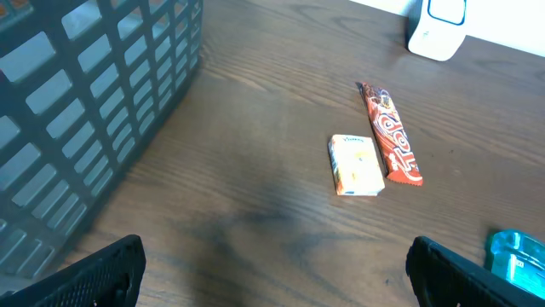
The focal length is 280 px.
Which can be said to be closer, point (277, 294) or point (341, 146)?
point (277, 294)

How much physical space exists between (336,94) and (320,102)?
3.6cm

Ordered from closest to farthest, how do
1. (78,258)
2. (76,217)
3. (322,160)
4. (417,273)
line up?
(417,273)
(76,217)
(78,258)
(322,160)

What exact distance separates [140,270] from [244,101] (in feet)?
1.007

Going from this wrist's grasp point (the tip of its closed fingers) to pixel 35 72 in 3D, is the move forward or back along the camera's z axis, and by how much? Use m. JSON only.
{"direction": "forward", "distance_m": 0.038}

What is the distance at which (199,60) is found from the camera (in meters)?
0.407

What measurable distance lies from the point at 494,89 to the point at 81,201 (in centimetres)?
65.3

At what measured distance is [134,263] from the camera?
92mm

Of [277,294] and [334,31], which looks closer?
[277,294]

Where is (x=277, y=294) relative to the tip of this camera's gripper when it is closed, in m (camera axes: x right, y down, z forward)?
(0.004, 0.101, 0.170)

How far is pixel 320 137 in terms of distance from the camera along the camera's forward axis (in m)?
0.373

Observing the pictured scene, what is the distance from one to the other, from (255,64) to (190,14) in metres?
0.162

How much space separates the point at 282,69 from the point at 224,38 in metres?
0.109

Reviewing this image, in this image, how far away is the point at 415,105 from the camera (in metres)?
0.443

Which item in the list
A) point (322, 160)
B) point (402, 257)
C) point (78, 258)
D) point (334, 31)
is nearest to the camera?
point (78, 258)

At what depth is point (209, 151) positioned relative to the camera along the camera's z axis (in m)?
0.331

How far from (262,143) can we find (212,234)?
0.419 feet

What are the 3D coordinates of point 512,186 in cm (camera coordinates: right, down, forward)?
(34.0, 4.6, 39.1)

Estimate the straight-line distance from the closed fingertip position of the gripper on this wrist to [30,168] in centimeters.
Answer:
15.2

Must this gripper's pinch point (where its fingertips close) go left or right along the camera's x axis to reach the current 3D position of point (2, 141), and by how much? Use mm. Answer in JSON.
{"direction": "left", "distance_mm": 130}

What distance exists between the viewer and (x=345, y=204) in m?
0.329

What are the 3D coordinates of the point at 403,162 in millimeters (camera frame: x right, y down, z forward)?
(166, 11, 355)

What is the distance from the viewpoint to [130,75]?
8.42 inches

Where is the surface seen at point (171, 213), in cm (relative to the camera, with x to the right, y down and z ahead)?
(-10.6, 6.1, 28.5)

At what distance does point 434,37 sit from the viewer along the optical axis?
1.600ft

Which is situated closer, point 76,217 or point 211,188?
point 76,217

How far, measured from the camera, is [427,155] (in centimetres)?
39.3
